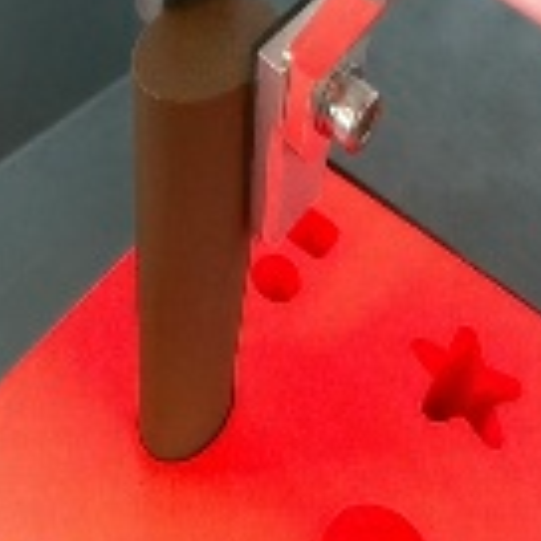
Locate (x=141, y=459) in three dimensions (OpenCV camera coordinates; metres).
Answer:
(-0.038, 0.042, 0.181)

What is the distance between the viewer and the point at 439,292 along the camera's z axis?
237mm

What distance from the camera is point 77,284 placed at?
0.903 ft

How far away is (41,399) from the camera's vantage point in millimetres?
186

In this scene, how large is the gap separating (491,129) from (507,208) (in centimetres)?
3.0

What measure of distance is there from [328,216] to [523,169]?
114 mm

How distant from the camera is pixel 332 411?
7.93 inches

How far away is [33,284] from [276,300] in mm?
113

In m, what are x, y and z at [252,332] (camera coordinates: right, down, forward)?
(-0.006, 0.016, 0.213)

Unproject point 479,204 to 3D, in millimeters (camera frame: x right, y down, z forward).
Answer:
(101, -24, 314)

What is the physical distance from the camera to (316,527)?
179 mm

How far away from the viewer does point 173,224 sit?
13.2 centimetres

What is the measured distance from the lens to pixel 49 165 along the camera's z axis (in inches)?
12.33

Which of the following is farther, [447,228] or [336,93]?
[447,228]

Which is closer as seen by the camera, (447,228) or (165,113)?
(165,113)

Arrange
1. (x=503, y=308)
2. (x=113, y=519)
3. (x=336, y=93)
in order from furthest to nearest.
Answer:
(x=503, y=308)
(x=113, y=519)
(x=336, y=93)

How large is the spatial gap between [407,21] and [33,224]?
205 mm

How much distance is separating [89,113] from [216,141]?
0.244 meters

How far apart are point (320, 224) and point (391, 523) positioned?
9.6cm

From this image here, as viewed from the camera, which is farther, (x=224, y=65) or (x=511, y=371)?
(x=511, y=371)

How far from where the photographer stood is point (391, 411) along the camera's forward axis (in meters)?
0.205

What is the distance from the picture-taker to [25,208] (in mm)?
294

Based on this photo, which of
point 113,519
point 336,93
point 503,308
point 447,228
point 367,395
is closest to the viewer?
point 336,93
